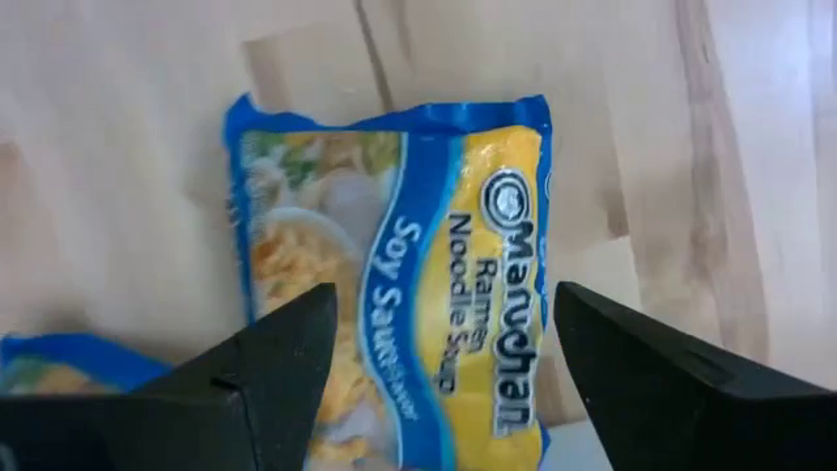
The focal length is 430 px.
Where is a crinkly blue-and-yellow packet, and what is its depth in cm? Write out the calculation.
Position in the image: (390, 207)
Edge pixels: (242, 283), (544, 283)
Apparent span = 544 - 242 = 302 px
Real span ≈ 11.0 cm
Depth = focal length × real span / apparent span = 430 × 11.0 / 302 = 15.7 cm
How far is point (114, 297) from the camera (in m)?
0.163
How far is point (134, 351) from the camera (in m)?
0.164
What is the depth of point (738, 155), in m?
0.179
